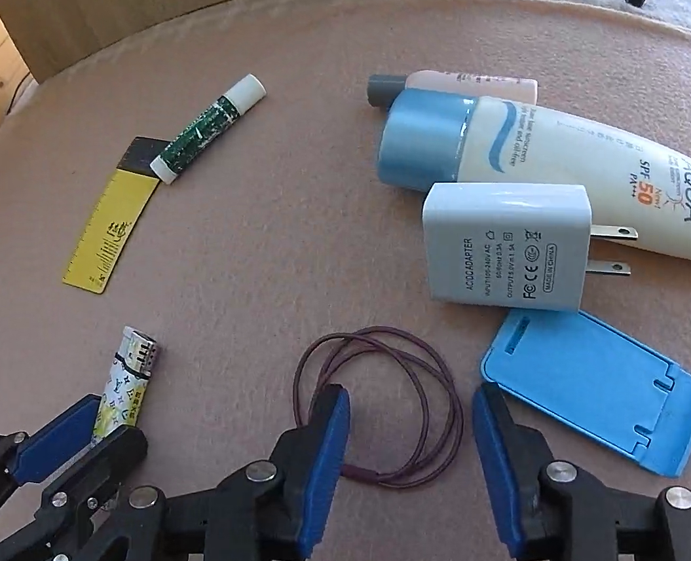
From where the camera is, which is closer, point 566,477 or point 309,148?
point 566,477

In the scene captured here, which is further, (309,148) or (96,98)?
(96,98)

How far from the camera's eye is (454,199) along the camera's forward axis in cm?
10.7

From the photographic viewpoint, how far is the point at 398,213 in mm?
153

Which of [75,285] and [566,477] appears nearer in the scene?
[566,477]

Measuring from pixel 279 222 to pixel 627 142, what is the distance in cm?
13.9

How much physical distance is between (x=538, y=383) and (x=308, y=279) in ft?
0.30

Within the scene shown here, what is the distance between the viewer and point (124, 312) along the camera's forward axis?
179 millimetres

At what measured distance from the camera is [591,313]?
118mm

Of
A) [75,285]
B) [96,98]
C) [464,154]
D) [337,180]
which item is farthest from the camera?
[96,98]

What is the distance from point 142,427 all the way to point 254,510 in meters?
0.12

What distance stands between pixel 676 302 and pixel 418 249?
9.9 cm

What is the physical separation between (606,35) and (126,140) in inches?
11.91

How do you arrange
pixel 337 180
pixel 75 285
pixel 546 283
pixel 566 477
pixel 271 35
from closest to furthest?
pixel 566 477 < pixel 546 283 < pixel 337 180 < pixel 75 285 < pixel 271 35

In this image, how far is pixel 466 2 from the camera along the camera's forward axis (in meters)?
0.19

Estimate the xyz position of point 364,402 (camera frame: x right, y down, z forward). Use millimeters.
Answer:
(6, 41, 132)

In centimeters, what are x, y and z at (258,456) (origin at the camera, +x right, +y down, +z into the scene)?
(-3.4, 6.3, 13.6)

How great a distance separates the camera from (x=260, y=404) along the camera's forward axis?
0.467 ft

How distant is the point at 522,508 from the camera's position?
0.07 metres

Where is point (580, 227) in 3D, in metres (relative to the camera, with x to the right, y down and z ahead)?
(0.063, -0.015, 0.095)

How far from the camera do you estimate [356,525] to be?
11.8 centimetres

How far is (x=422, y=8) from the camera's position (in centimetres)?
20.1

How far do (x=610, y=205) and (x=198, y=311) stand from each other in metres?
0.16
